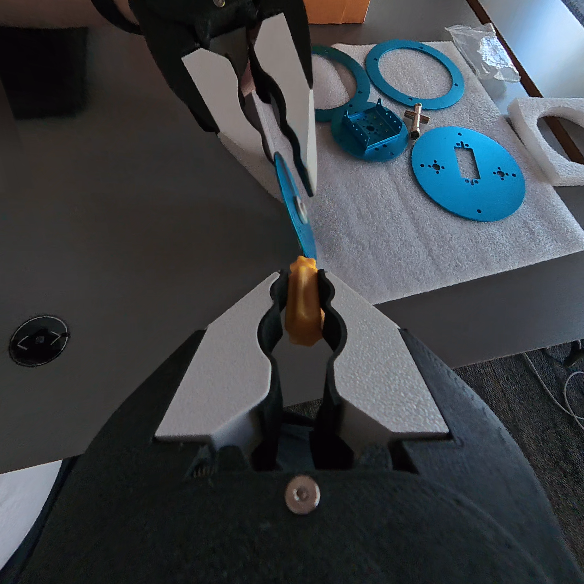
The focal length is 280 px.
Of the point at (532, 90) and the point at (376, 273), which has the smaller depth? The point at (376, 273).
Which one is closer up, the point at (500, 245) or the point at (257, 159)? The point at (257, 159).
Report the depth value at the point at (32, 233). 228 mm.
is the point at (562, 512) behind the point at (422, 384) depth-wise
Reply YES or NO. YES.
Measure the point at (376, 273) to the point at (32, 233), straight line. 268 mm.
